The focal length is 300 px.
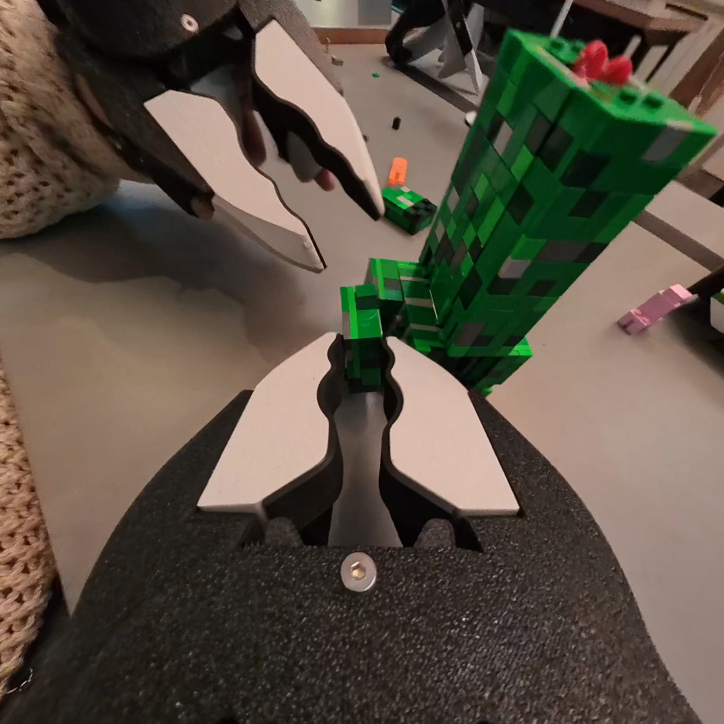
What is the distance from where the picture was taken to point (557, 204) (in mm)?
87

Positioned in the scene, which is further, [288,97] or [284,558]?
[288,97]

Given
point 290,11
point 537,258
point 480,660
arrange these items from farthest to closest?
point 290,11 → point 537,258 → point 480,660

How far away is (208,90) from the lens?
0.150 meters

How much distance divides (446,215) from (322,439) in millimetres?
124

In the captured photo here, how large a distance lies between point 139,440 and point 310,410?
0.387ft

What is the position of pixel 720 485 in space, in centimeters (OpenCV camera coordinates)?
(22.4, 7.7, 19.0)

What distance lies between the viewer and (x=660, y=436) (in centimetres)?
20.3

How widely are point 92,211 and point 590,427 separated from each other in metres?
0.387

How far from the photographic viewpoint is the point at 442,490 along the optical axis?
6.6 centimetres

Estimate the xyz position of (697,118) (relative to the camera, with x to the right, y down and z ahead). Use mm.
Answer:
(85, -62, 77)

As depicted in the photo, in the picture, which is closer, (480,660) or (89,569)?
(480,660)

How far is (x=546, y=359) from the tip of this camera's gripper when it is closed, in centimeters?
15.7

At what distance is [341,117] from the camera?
0.147 m

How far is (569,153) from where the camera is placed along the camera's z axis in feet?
0.262

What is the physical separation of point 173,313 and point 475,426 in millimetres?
192

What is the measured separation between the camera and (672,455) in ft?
0.644

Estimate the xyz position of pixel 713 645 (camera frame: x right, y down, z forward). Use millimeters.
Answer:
(166, 134, 144)

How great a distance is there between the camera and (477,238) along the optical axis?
0.121 meters

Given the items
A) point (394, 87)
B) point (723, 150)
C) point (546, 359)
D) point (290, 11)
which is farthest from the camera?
point (723, 150)

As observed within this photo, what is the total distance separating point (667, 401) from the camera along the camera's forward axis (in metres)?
0.220

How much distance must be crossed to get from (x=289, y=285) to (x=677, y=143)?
19.6 cm

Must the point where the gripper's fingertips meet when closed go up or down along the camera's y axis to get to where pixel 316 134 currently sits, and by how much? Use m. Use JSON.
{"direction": "up", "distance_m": 0.099}

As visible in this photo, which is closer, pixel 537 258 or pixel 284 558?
pixel 284 558

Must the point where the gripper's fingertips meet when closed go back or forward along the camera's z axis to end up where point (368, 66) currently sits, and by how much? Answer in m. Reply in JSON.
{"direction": "forward", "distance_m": 0.354}

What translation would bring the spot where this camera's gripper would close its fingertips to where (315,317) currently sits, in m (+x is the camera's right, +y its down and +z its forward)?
(-0.033, -0.021, 0.066)

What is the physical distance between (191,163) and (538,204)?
13.5cm
